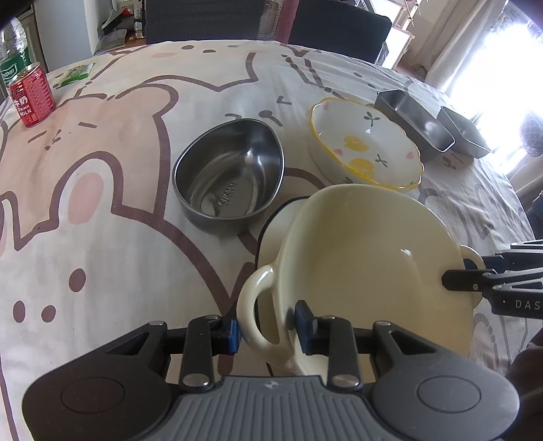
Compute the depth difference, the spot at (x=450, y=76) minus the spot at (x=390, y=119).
It's 132.4cm farther away.
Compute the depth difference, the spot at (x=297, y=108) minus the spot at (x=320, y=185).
It's 5.3cm farther away.
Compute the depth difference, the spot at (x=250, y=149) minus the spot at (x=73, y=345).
It's 8.5cm farther away.
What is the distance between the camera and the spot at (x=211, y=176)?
It's roughly 22.5cm from the lens.
